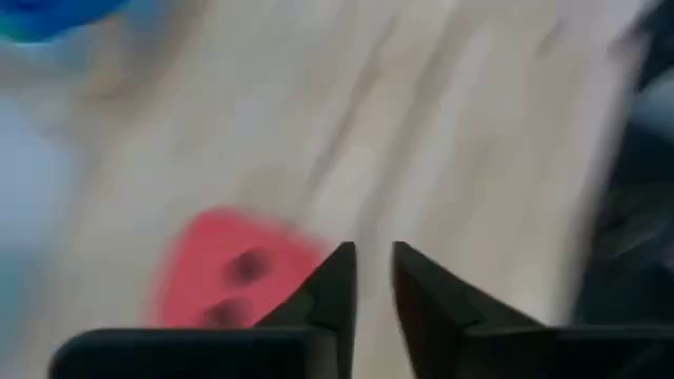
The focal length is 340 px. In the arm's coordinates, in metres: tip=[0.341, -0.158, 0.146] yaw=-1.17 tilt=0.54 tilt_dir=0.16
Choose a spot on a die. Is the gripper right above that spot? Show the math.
Die: at (228, 279)
Going straight down, the gripper lands at: (326, 253)
Offset right in the picture: about -0.071 m
Offset up in the picture: about -0.019 m
Picture right, in the arm's axes = (cos(yaw), sin(yaw)) = (cos(-1.17), sin(-1.17)) = (0.390, -0.921)
Picture up, in the arm's axes = (-sin(yaw), cos(yaw)) = (0.921, 0.390)
Move = offset right * picture right + offset up * picture up = -0.071 * (0.390, -0.921) + (-0.019) * (0.921, 0.390) = (-0.045, 0.058) m
Goal = tip + move = (0.341, -0.158) + (-0.045, 0.058) = (0.296, -0.100) m
Distance to move = sqrt((-0.045)^2 + 0.058^2) = 0.073 m
Lined up (within 0.02 m)? 0.073 >= 0.02, so no
